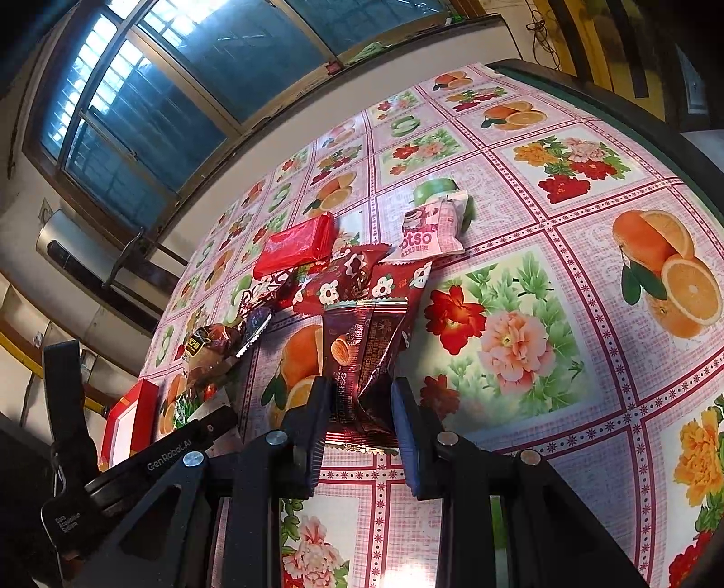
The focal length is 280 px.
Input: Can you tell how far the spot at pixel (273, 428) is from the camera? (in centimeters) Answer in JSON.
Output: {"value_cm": 17.6}
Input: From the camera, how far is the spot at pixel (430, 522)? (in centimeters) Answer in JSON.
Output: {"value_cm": 9.4}
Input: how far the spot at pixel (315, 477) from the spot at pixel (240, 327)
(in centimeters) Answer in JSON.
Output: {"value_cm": 17.6}
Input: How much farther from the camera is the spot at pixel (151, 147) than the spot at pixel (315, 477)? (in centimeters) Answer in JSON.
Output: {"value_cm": 106.5}
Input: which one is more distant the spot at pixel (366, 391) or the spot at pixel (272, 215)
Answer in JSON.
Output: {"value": "spot at pixel (272, 215)"}
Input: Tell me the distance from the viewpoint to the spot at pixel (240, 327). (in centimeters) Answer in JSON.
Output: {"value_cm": 22.0}
